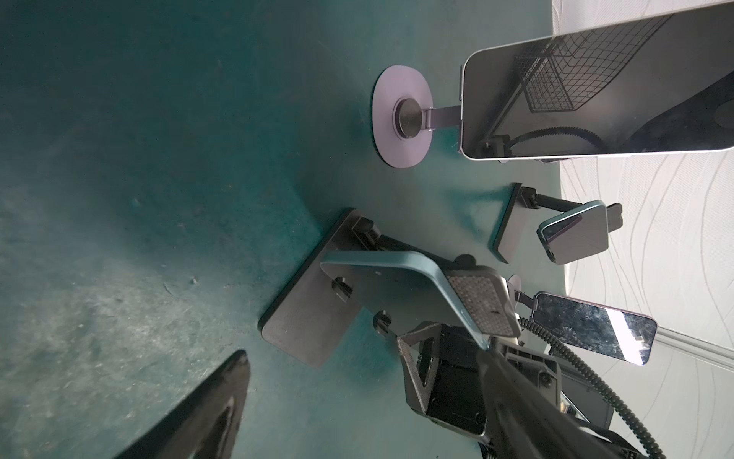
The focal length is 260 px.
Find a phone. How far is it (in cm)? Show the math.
Position in the image: (613, 332)
Endpoints: (585, 348), (598, 304)
Size in the image = sqrt((598 - 585)^2 + (348 - 304)^2) = 46 px
Physical size: about 6.9 cm
Distance = focal length * physical size / size in the image = 260 * 6.9 / 46 = 39.0 cm
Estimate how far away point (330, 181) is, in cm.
20.2
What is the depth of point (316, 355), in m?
0.219
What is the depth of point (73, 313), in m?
0.125
